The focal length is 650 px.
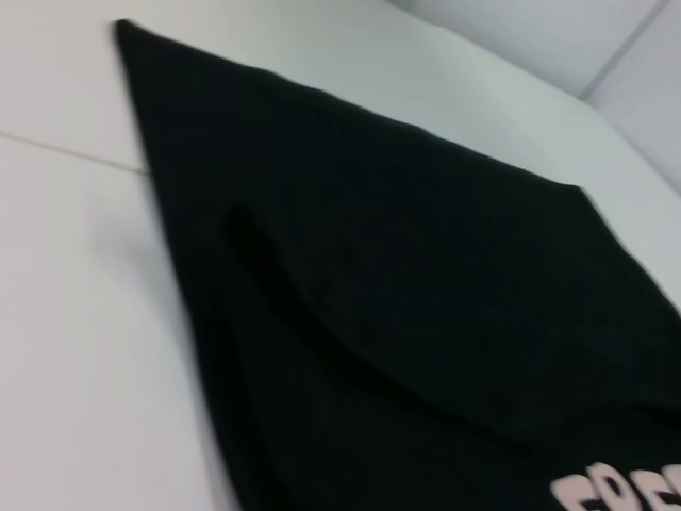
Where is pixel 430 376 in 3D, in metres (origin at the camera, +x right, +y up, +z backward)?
(0.052, -0.063, -0.347)

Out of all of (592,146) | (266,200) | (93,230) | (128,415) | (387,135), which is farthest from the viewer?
(592,146)

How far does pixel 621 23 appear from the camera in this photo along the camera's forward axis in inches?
44.33

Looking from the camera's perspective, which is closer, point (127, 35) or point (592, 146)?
point (127, 35)

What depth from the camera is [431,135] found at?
24.44 inches

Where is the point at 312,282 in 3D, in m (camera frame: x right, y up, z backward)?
(-0.011, -0.013, -0.349)

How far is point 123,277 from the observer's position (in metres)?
0.28

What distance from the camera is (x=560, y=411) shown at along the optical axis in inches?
15.47

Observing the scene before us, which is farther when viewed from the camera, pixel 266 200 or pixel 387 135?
pixel 387 135

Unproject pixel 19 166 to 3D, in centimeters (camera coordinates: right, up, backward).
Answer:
(-14.3, 4.2, -29.9)

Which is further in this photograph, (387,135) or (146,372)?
(387,135)

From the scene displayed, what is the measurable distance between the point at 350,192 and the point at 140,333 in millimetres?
218

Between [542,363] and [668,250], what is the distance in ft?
1.48

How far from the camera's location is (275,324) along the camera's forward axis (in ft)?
1.01

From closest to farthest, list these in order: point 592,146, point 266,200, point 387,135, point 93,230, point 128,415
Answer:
point 128,415
point 93,230
point 266,200
point 387,135
point 592,146

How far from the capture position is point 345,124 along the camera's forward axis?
20.84 inches

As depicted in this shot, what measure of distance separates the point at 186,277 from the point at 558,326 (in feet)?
0.95

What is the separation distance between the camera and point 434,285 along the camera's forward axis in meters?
0.42

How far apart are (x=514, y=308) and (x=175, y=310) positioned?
26.2cm

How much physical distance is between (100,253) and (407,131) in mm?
370

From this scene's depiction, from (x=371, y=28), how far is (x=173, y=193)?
51.9cm

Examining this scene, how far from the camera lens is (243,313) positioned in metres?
0.30

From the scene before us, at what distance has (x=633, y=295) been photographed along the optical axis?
598 millimetres
